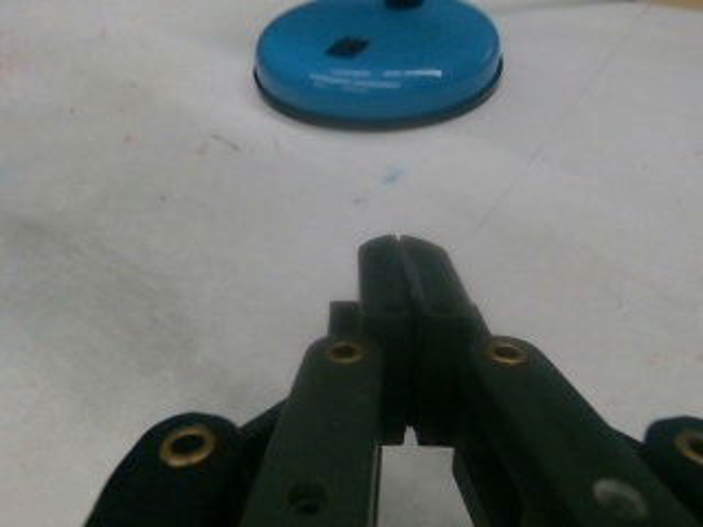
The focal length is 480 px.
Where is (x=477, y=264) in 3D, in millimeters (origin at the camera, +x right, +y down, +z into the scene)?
(45, 0, 171)

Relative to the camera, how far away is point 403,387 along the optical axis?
2.95 inches

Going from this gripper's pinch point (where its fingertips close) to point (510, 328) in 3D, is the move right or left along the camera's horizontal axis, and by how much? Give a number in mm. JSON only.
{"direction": "right", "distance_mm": 40}

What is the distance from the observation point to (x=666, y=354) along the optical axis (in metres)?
0.140

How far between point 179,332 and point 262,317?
2.7 centimetres

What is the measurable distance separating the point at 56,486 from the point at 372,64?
20.7 centimetres

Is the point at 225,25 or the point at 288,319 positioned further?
the point at 225,25

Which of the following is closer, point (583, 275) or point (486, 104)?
point (583, 275)

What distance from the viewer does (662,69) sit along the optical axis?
0.268 metres

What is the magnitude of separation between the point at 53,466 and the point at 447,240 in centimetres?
14.2

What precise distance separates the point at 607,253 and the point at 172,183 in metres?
0.182

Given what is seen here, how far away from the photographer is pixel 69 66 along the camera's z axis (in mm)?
312

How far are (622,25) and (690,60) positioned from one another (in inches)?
2.35

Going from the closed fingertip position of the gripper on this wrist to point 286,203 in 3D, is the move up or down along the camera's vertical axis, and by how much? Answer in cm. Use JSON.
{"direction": "up", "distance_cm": 3.2}

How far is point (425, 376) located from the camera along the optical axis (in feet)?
0.240

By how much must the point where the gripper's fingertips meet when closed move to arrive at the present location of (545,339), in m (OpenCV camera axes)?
(0.050, 0.017, 0.035)

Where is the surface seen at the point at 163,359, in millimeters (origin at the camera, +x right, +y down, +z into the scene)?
(-59, 30, 150)

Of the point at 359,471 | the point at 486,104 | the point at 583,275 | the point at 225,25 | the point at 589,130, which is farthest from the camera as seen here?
the point at 225,25

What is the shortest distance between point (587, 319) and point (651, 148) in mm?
113

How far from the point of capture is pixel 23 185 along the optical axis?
22.1 cm

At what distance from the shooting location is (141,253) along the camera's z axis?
0.185 m

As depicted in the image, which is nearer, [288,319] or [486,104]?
[288,319]

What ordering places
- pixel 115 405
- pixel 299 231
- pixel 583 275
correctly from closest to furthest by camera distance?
pixel 115 405 < pixel 583 275 < pixel 299 231

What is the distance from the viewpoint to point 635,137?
0.221 m

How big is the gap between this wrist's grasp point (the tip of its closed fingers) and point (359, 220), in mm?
83

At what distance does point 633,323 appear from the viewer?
0.489 feet

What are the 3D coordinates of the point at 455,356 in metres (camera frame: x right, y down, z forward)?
(0.016, 0.014, 0.072)
